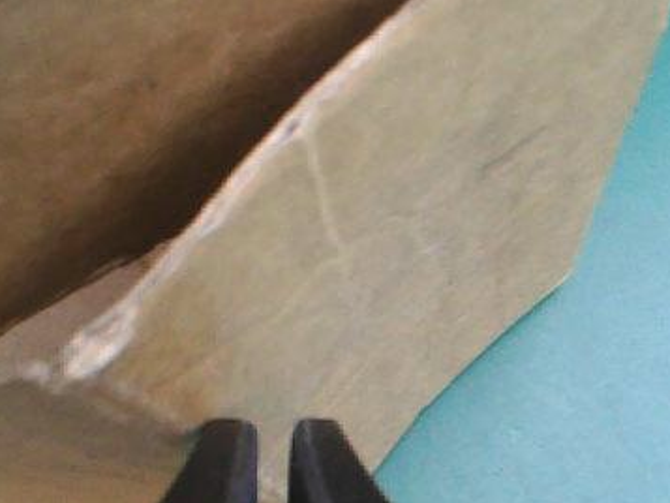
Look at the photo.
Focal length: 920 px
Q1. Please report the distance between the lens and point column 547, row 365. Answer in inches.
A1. 10.5 in

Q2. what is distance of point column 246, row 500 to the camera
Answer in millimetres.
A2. 98 mm

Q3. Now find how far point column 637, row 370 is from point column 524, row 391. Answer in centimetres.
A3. 3.1 cm

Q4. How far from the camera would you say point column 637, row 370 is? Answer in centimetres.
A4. 26.6 cm

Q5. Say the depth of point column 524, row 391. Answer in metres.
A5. 0.265 m

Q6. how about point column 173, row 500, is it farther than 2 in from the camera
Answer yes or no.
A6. yes

